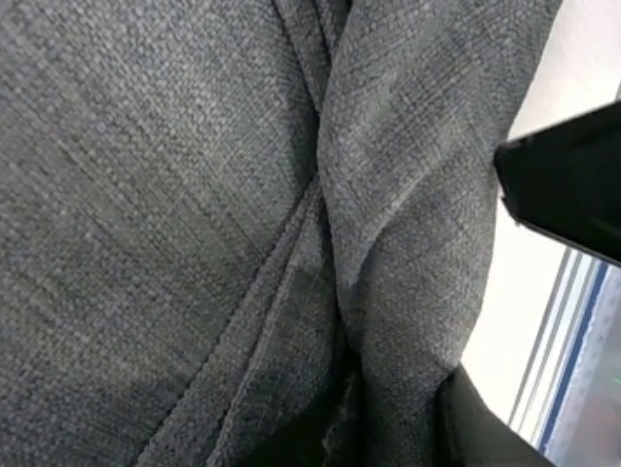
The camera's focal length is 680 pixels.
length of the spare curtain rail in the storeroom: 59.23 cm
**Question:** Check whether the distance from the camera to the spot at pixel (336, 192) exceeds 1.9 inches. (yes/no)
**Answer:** yes

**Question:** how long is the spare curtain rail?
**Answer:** 59.23 cm

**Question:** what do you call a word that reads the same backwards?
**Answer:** a palindrome

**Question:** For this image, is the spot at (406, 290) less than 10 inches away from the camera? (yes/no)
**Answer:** yes

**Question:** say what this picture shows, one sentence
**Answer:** A close-up of creased grey woven fabric with a black angular part at the right edge and a pale surface behind it.

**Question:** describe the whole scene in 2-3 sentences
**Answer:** Grey woven fabric with folds and seam-like lines fills most of the view. A black angular part, likely a gripper finger, pokes in from the right. Behind it is a whitish surface, with blue and grey stripes along an edge at the lower right.

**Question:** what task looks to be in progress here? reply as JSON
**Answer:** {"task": "handling or folding grey fabric"}

